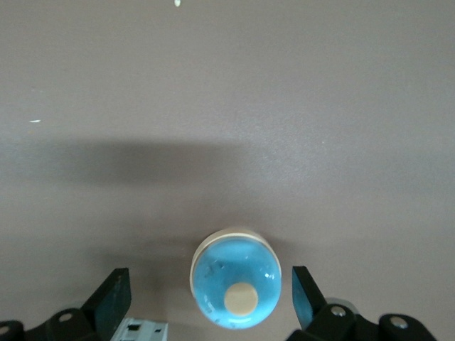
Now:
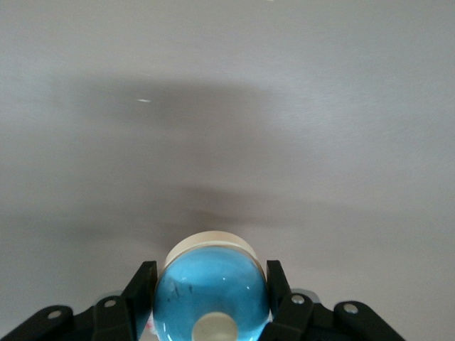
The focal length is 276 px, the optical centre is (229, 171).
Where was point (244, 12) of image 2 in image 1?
[150, 19]
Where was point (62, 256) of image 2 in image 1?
out of view
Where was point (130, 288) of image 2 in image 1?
on the gripper
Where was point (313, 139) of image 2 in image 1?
[243, 155]
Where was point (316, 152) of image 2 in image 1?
[249, 170]
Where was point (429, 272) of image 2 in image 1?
[399, 303]
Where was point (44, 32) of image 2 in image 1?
out of view
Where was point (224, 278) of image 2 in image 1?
moved
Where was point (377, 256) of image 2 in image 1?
[337, 291]
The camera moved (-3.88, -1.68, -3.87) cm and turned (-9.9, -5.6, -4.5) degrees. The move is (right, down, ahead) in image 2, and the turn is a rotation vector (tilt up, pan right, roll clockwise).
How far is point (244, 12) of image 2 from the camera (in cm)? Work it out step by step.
Same point in image 1: (150, 19)
Lens distortion: small
Corrected for the turn = (150, 19) rotated by (9.9, 5.6, 4.5) degrees = (186, -51)
Disparity in y = -51 - 12 = -63 px
Pixels from centre = -51 - 171 = -222 px
Depth = (focal length * move down - pixels from centre * move ahead) / disparity = (276 * (-1.68) - (-222) * (-3.87)) / (-63) = (-463.68 - 859.14) / (-63) = -1322.82 / (-63) = 21.0 cm
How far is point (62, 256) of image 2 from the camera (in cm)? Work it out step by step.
Same point in image 1: out of view, so can't triangulate
Estimated depth: about 26.8 cm
